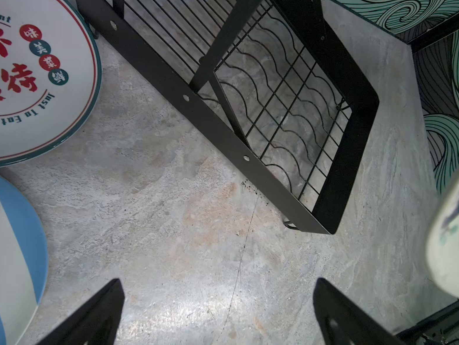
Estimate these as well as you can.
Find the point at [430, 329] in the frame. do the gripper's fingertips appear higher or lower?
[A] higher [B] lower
A
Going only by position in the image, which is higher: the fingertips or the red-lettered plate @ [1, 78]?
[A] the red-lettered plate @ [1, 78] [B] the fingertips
A
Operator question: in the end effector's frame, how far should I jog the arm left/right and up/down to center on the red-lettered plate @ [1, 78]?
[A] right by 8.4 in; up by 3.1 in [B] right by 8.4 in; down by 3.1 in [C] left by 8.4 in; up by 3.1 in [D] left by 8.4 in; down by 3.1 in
C
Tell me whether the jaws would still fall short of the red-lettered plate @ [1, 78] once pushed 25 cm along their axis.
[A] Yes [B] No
B
